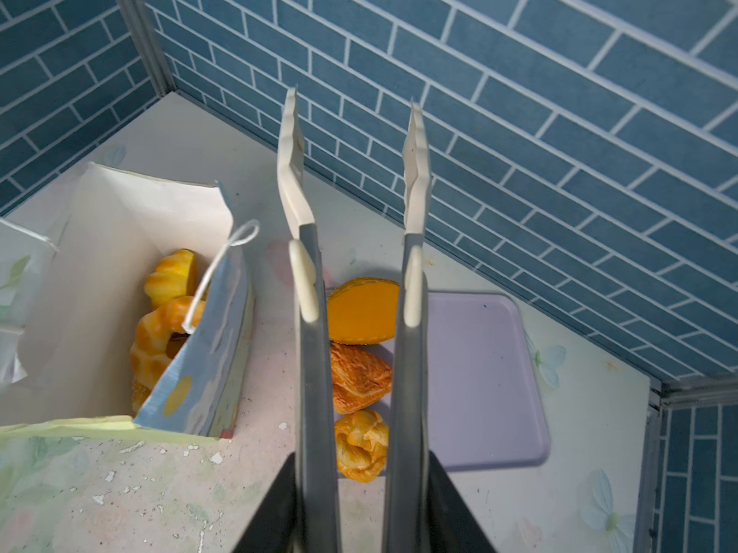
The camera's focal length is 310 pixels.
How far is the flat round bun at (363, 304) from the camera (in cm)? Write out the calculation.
Physical size ≈ 9.9 cm
Opposite edges: (363, 277), (363, 344)
Apparent size = 344 - 277 = 67 px
Depth = focal length * physical size / apparent size = 310 * 9.9 / 67 = 45.8 cm
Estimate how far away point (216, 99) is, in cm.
66.3
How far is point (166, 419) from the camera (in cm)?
23.3
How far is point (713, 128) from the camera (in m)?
0.302
